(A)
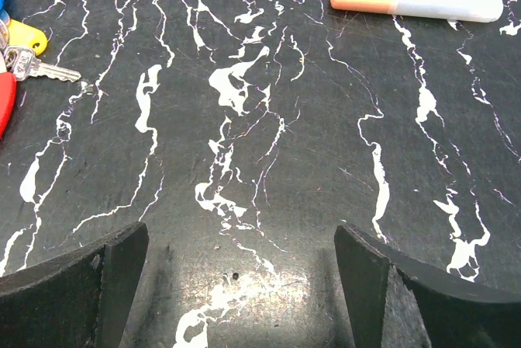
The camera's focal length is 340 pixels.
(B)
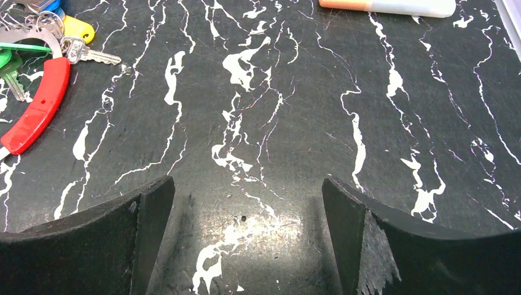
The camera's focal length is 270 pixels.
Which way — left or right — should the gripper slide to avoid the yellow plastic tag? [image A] right
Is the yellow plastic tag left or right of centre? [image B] left
